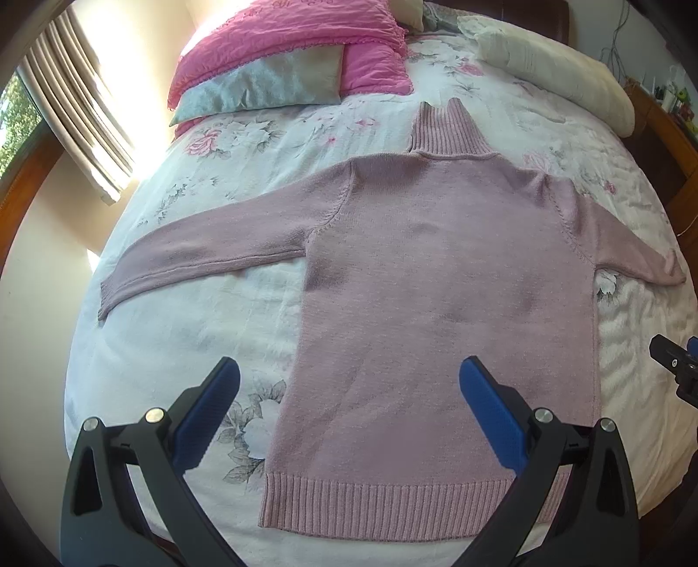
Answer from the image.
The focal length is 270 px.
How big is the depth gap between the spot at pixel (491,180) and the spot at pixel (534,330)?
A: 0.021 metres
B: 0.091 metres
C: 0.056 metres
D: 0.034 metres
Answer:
B
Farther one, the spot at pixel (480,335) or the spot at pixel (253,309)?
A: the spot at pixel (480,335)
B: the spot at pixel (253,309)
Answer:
B
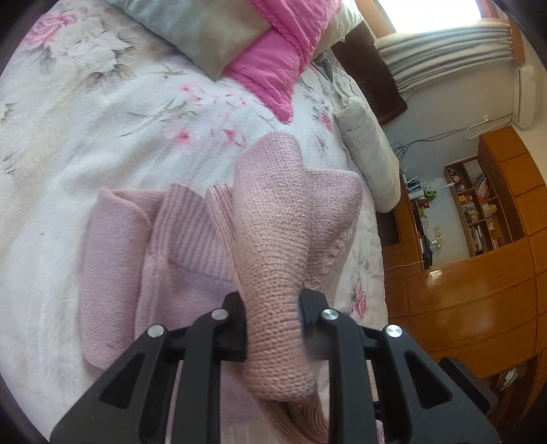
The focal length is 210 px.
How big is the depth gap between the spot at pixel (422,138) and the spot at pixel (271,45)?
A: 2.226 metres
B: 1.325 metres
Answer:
B
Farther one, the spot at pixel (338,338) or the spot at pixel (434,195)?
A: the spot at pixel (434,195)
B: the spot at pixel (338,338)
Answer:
A
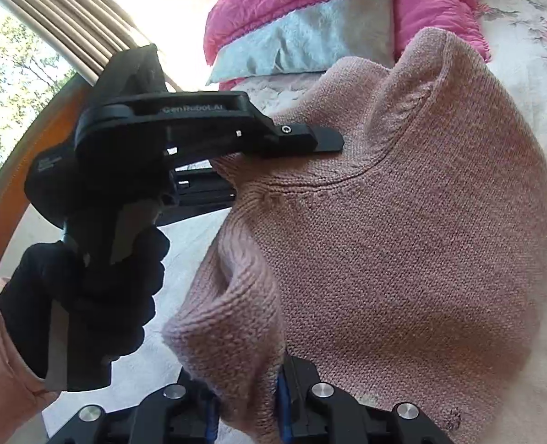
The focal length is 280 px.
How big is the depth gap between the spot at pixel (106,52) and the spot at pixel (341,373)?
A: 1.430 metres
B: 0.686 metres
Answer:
B
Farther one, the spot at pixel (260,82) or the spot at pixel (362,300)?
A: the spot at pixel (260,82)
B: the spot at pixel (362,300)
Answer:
A
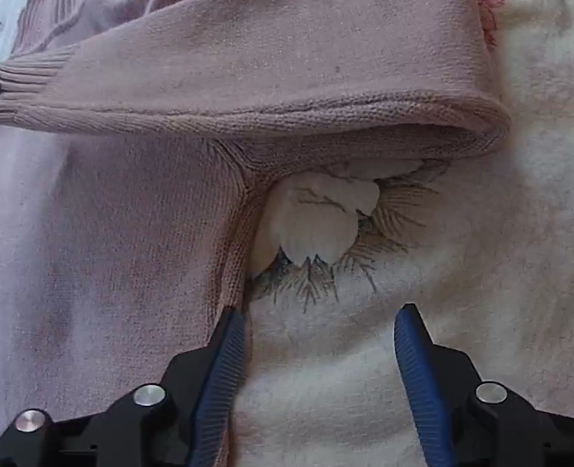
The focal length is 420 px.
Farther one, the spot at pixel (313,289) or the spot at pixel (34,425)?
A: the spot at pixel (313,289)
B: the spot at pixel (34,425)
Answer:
A
